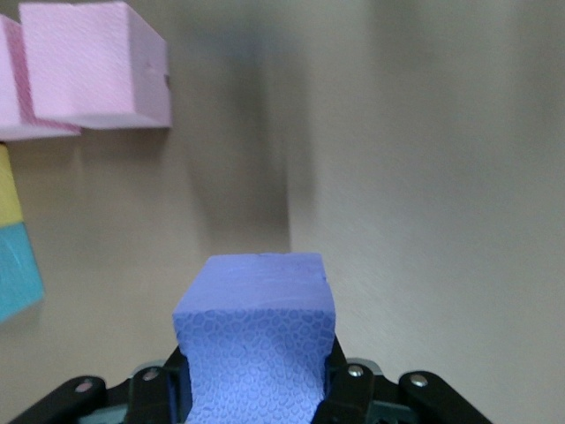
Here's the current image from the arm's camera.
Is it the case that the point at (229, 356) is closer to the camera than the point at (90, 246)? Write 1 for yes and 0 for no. 1
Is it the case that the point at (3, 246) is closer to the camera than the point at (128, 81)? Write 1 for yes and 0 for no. 0
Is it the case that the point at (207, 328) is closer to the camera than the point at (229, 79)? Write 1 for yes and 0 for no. 1
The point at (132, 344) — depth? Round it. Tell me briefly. That's 28 centimeters.
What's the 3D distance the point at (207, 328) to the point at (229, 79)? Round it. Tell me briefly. About 19 centimeters, straight-line.
